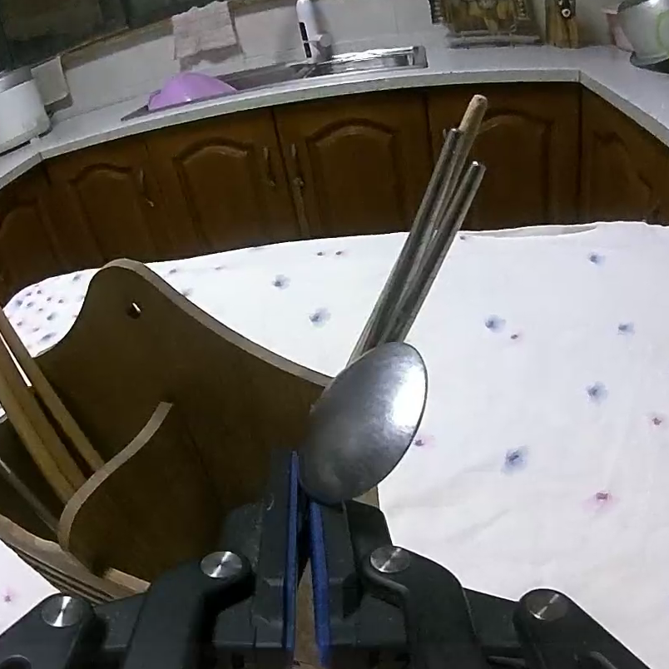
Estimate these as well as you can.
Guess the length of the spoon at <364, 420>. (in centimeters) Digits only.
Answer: 3.6
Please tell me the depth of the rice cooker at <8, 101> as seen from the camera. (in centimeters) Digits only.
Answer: 136.8
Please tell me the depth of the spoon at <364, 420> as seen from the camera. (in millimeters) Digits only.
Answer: 98
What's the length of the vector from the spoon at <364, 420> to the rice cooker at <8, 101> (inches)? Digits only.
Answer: 69.2
